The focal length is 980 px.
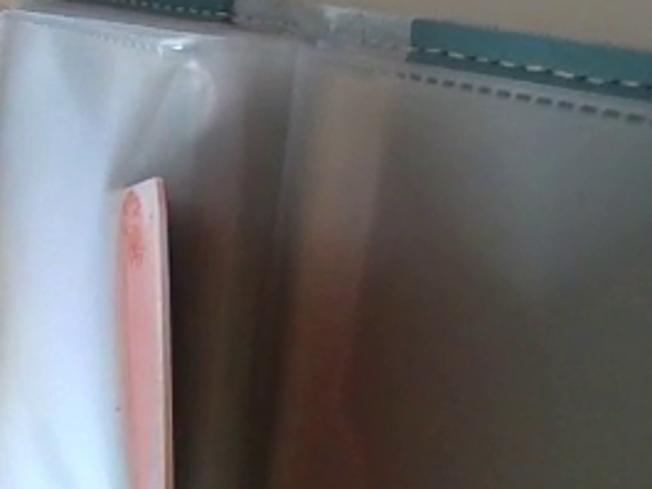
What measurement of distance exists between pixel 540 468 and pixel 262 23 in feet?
0.20

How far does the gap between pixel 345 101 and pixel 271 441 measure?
0.135 ft

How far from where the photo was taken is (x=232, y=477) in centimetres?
11.6

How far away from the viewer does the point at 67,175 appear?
0.426 ft

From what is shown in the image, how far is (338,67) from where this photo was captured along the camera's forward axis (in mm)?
106

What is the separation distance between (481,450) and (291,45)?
1.88 inches

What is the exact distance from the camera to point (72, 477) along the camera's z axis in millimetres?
135

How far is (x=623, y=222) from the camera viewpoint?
0.09 meters

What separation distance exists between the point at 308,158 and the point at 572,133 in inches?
1.20

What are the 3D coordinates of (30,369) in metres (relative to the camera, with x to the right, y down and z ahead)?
(-0.044, 0.019, 0.140)

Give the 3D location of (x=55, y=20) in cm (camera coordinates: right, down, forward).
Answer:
(-3.7, -3.1, 12.9)

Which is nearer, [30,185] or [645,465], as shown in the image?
[645,465]

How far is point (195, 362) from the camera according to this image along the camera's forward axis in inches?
4.45

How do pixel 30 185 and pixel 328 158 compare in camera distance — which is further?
pixel 30 185

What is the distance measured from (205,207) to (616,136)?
4.5 centimetres

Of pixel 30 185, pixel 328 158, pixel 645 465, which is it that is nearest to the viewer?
pixel 645 465

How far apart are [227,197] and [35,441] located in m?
0.06

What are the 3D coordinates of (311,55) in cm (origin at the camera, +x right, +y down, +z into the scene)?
(-0.2, -2.1, 10.9)

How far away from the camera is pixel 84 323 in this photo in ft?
0.42

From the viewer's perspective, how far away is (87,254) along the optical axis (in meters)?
0.13

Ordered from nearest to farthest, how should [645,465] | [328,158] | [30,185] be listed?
[645,465] < [328,158] < [30,185]

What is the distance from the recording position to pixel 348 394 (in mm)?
108

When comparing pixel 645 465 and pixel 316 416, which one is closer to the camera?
pixel 645 465
